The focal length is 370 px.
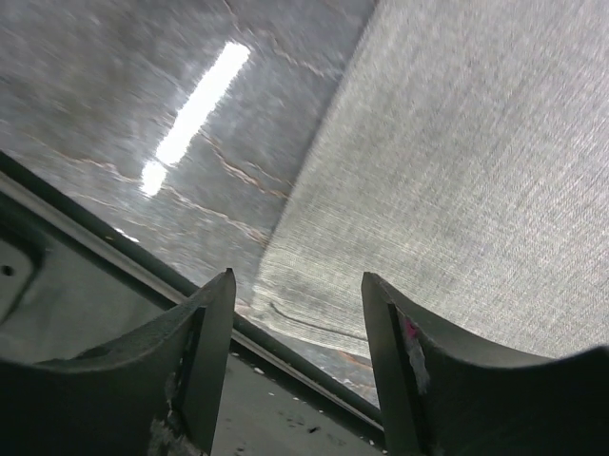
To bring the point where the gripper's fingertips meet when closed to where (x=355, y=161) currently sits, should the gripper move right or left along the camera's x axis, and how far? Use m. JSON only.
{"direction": "right", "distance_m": 0.027}

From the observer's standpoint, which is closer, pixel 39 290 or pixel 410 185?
pixel 410 185

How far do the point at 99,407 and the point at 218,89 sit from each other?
0.14 metres

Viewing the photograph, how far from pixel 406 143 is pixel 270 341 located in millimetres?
130

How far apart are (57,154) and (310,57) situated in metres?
0.13

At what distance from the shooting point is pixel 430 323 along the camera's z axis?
0.09 m

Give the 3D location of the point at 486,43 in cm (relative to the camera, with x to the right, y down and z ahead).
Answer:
(7.8, -7.9, 15.7)

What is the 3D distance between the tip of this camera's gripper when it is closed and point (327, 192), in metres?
0.05

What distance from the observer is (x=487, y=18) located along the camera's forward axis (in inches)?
6.05

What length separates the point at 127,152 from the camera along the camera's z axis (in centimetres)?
17.6

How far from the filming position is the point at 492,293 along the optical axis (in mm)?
198

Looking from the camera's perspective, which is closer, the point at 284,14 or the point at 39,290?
the point at 284,14

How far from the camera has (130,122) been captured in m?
0.17

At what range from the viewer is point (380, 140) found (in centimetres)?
17.2

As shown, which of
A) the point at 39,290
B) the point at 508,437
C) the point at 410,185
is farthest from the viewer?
the point at 39,290

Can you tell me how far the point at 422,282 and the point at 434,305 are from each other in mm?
16

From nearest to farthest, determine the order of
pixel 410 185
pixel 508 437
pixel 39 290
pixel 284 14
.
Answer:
pixel 508 437 < pixel 284 14 < pixel 410 185 < pixel 39 290

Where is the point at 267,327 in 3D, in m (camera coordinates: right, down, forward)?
(-0.020, 0.055, 0.209)

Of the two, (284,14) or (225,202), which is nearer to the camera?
(284,14)

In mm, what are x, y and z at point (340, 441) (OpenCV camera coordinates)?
(24, 136, 236)

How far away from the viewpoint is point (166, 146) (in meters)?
0.17

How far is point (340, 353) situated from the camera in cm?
21.4

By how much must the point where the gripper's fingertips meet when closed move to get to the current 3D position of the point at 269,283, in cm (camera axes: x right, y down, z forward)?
(-1.6, 0.8, 5.0)

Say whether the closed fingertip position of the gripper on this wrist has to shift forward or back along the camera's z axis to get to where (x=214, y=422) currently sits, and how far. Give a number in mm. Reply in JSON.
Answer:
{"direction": "back", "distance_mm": 35}

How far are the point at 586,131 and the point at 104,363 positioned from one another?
0.21 metres

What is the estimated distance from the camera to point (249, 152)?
0.17 m

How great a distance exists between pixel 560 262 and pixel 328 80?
151 millimetres
